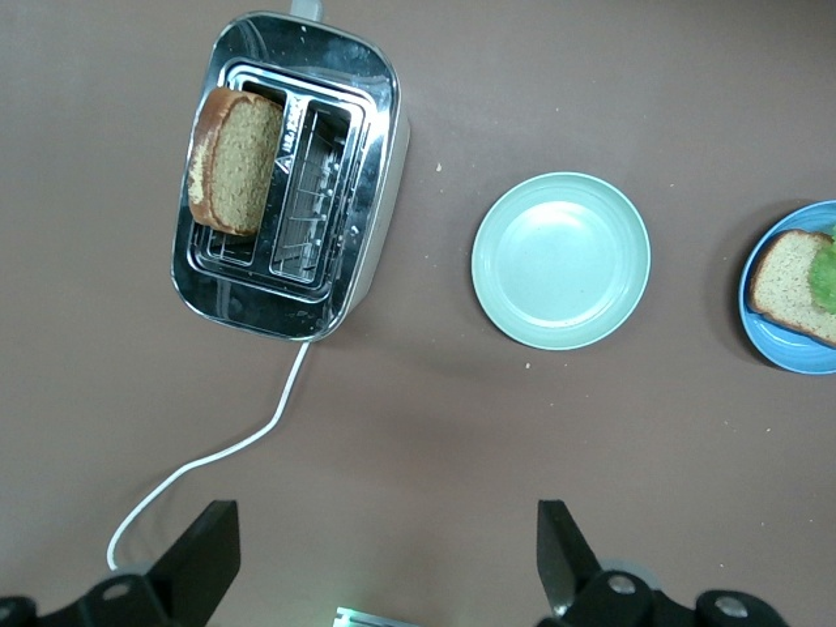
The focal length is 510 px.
is the slice at (239, 123) left or right of the mint-green plate at (562, 248) in this picture?
left

Would a robot that picked up the mint-green plate at (562, 248) and carried it to the slice at (239, 123) need to move it farther from the camera or closer to the camera?
closer

Pretend the robot grabs the mint-green plate at (562, 248) and brings it to the blue plate at (793, 352). Does the gripper carry it left or right in the frame?
right

With the gripper camera fixed, should the metal toaster at (289, 281) be shifted right or left to centre it horizontally?
right

Tell me whether the blue plate at (793, 352) has to head closer to the camera or farther from the camera to reach the slice at (239, 123).
closer

Is the mint-green plate at (562, 248) too wide to fit in the gripper, which opens to 40 cm?
nope

To head to the blue plate at (793, 352), should the slice at (239, 123) move down or up in the image?
down

